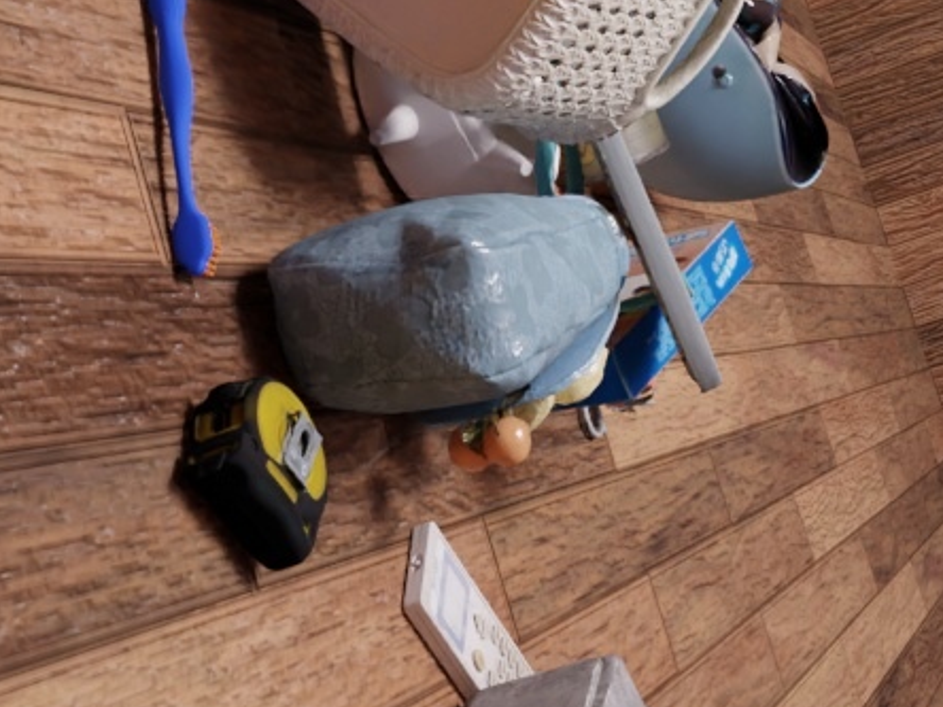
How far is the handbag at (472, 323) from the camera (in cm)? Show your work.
Endpoints: (276, 328), (632, 264)
True size ≈ 15.7 cm
Apparent size = √((632 - 276)² + (328 - 264)²) = 362 px
Focal length ≈ 1950 px
Depth = focal length · true size / apparent size = 1950 · 15.7 / 362 = 84.6 cm
